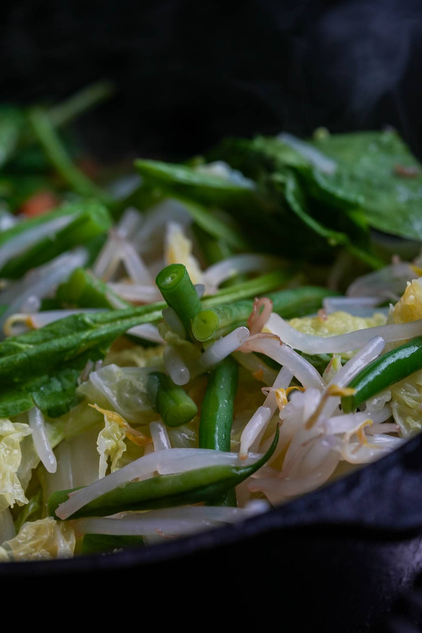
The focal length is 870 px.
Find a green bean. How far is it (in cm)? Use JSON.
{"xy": [165, 490], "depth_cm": 24.4}
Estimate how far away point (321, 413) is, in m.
0.240
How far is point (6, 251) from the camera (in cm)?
36.1
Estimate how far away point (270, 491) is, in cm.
24.6
